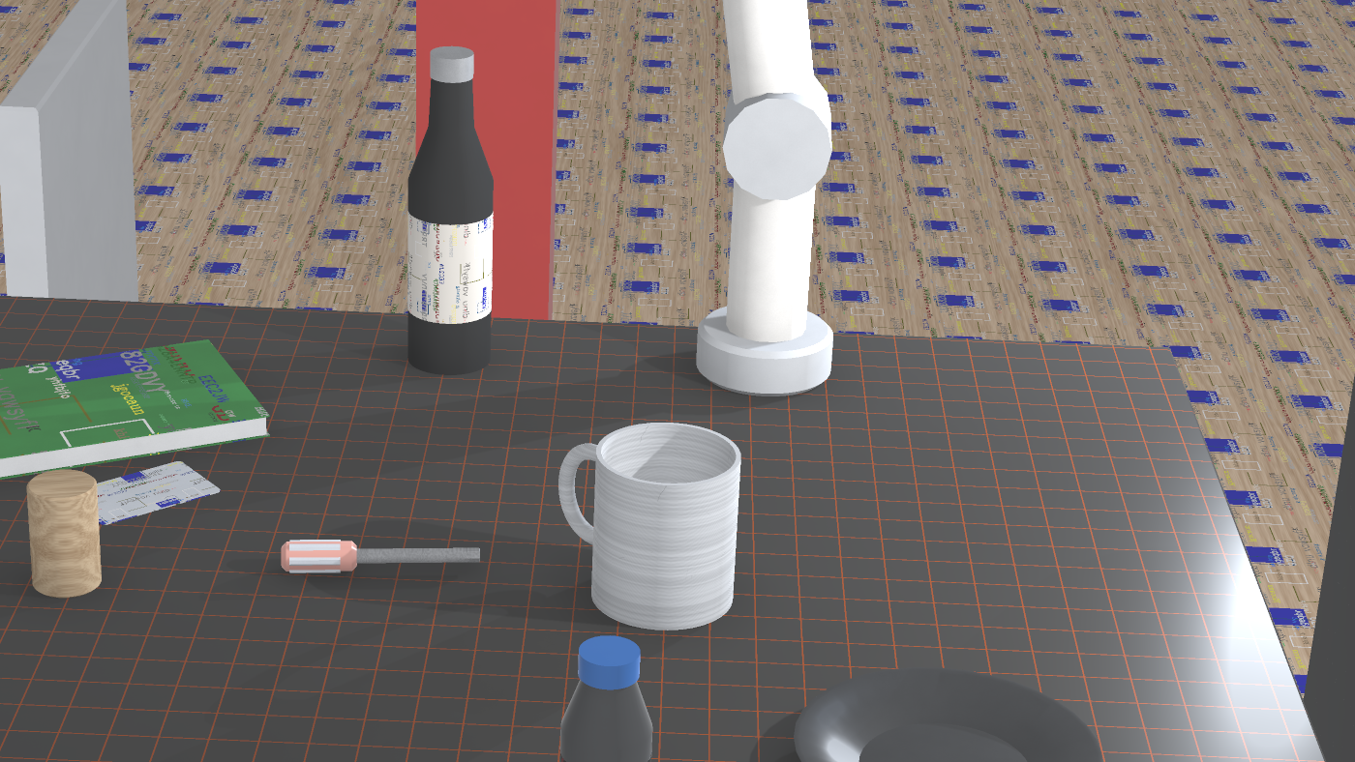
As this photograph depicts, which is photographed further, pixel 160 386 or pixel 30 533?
pixel 160 386

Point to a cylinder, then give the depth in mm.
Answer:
[64,533], 1619 mm

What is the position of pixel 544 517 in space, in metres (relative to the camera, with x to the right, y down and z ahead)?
(-0.086, 0.088, 1.760)

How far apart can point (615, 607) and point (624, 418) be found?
0.941ft

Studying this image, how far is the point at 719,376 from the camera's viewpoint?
1.950 metres

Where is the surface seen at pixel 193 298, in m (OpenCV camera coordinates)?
(-0.777, -0.133, 4.390)

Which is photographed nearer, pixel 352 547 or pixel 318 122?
pixel 352 547

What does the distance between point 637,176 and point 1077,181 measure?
82.0 centimetres

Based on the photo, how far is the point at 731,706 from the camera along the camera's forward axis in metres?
1.556

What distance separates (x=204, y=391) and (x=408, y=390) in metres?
0.145

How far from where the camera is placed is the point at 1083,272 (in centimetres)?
466.0

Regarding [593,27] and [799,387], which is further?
[593,27]

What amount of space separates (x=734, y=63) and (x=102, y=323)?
1.685ft

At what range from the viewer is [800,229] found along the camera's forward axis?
6.303 ft

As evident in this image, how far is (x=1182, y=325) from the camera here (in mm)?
4462

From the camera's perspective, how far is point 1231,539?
1.774 meters

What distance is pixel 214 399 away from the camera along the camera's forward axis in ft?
6.120

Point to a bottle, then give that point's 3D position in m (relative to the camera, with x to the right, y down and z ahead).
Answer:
[450, 228], at (-0.159, -0.106, 1.911)

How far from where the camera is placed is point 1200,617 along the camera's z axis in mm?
1676
